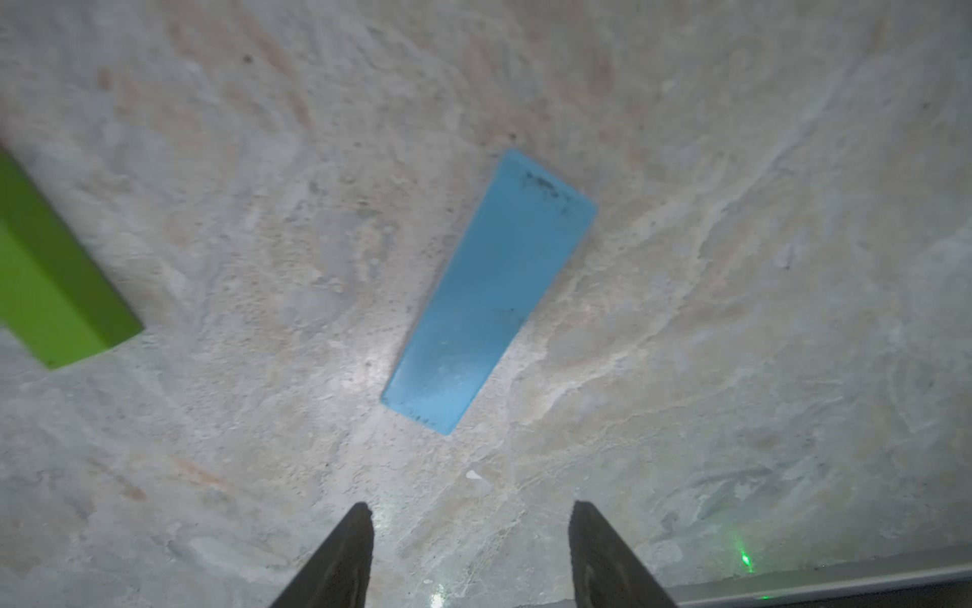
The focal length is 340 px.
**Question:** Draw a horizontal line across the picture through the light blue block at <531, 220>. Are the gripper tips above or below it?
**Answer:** below

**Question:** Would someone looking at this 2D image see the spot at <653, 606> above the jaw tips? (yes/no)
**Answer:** no

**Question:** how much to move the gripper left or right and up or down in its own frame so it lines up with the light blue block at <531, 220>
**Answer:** right 1.6 cm, up 6.9 cm

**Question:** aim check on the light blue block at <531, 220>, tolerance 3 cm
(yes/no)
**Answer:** no

